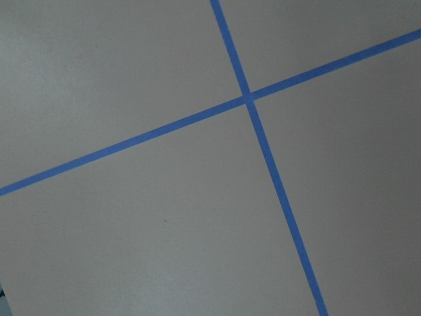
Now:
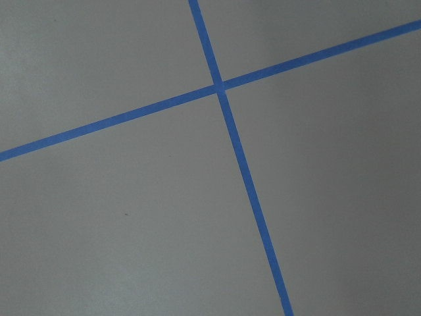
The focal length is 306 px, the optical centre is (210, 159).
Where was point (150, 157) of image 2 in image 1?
[186, 166]
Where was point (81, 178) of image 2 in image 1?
[124, 188]
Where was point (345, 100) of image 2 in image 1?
[375, 103]
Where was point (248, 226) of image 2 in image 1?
[281, 230]
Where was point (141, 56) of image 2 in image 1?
[174, 73]
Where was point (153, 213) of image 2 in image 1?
[190, 219]
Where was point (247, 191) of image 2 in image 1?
[279, 197]
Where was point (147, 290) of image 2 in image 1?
[186, 291]
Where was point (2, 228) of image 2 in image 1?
[57, 234]
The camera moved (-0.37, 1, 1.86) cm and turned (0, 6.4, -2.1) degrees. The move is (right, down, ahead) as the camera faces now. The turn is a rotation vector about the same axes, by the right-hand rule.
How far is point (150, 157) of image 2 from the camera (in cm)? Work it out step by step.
Same point in image 1: (186, 166)
Lens distortion: small
Without the rotation = (186, 166) rotated by (0, -6.4, 2.1) degrees = (151, 165)
Parallax in y = 165 - 157 = 8 px, too small to triangulate
Depth by eye ≈ 34.7 cm
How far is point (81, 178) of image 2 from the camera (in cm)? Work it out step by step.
Same point in image 1: (124, 188)
Lens distortion: small
Without the rotation = (124, 188) rotated by (0, -6.4, 2.1) degrees = (85, 185)
Parallax in y = 185 - 178 = 7 px, too small to triangulate
Depth by eye ≈ 34.9 cm
